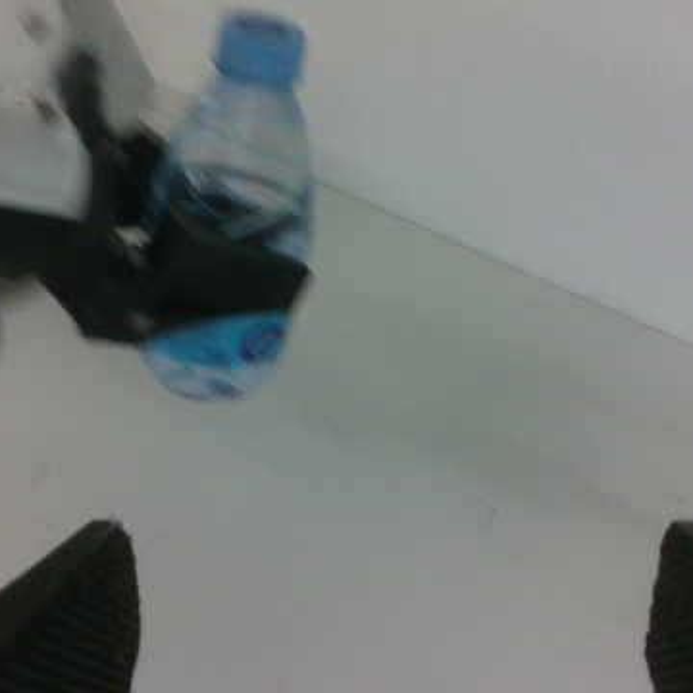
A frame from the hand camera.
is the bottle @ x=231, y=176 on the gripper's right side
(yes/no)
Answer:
no
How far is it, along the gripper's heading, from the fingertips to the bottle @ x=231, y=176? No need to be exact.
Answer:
About 22 cm along the axis.
